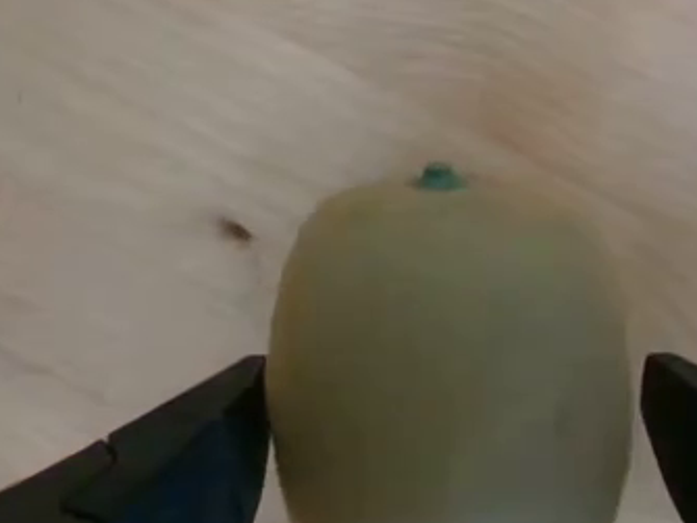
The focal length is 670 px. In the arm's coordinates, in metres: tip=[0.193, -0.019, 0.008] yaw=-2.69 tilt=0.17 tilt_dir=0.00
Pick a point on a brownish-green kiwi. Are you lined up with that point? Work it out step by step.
Brownish-green kiwi: at (450, 394)
Going straight down, the gripper lands at: (454, 379)
Gap right in the image ≈ 0.001 m
Gap up in the image ≈ 0.009 m (measured in the arm's xy plane; from this camera angle, the point appears below the landing spot)
Image right, in the arm's axes = (cos(yaw), sin(yaw)) = (cos(-2.69), sin(-2.69)) = (-0.900, -0.436)
Image up, in the arm's axes = (-sin(yaw), cos(yaw)) = (0.436, -0.900)
Move = gap right * image right + gap up * image up = 0.001 * (-0.900, -0.436) + 0.009 * (0.436, -0.900) = (0.003, -0.009) m
New position = tip + move = (0.193, -0.019) + (0.003, -0.009) = (0.196, -0.028) m
Distance to move = sqrt(0.003^2 + (-0.009)^2) = 0.009 m
Lined up (within 0.02 m)? 0.009 < 0.02, so yes
